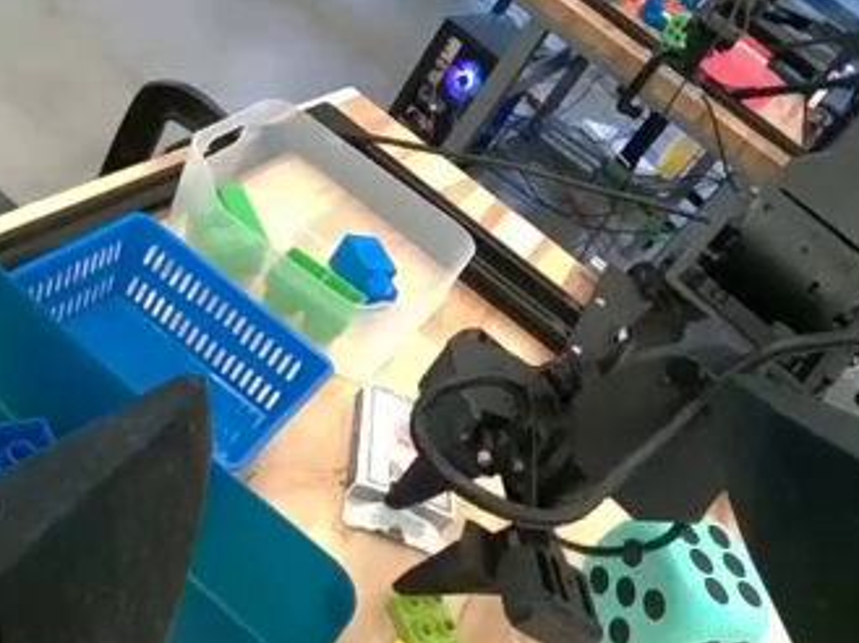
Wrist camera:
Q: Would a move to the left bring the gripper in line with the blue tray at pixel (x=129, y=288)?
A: Yep
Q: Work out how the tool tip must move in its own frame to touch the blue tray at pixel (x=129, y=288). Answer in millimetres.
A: 178 millimetres left / 135 millimetres down / 389 millimetres forward
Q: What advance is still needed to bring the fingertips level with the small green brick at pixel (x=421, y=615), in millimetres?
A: 268 millimetres
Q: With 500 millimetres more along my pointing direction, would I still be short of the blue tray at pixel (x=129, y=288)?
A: Nope
